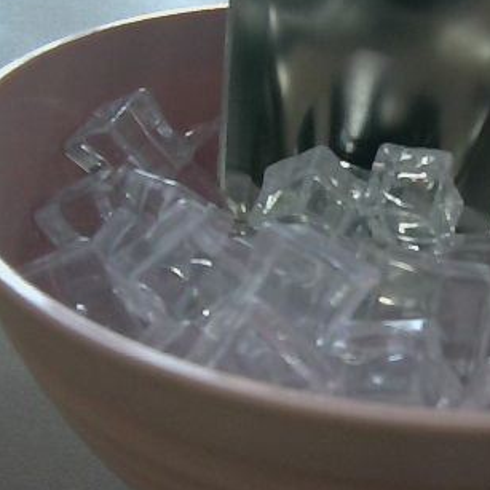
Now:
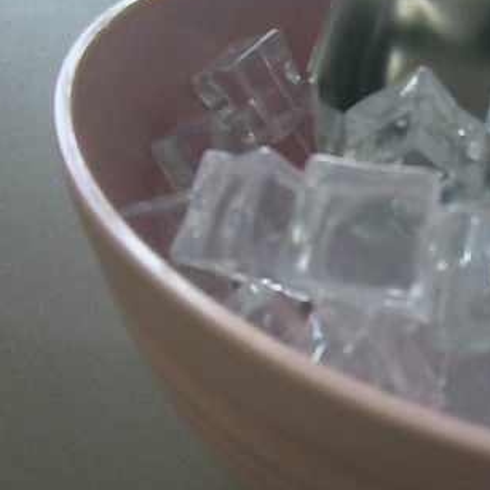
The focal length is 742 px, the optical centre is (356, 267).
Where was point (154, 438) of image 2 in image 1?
[52, 459]
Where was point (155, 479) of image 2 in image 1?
out of view
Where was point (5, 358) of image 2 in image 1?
out of view
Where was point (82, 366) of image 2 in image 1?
out of view
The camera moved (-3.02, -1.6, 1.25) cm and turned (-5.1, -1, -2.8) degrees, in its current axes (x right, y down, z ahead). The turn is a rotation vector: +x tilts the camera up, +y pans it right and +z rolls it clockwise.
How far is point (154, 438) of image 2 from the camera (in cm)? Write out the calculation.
In image 1: (52, 459)
Lens distortion: small
Without the rotation = (52, 459) rotated by (5.1, 1, 2.8) degrees = (65, 375)
Parallax in x = 65 - 154 = -89 px
Pixels from centre = 65 - 356 = -291 px
Depth = (focal length × move right - pixels from centre × move ahead) / parallax = (742 × (-3.02) - (-291) × 1.25) / (-89) = (-2240.84 - (-363.75)) / (-89) = -1877.09 / (-89) = 21.1 cm
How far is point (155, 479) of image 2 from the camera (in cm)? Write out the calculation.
In image 1: out of view, so can't triangulate
Depth ≈ 20.2 cm
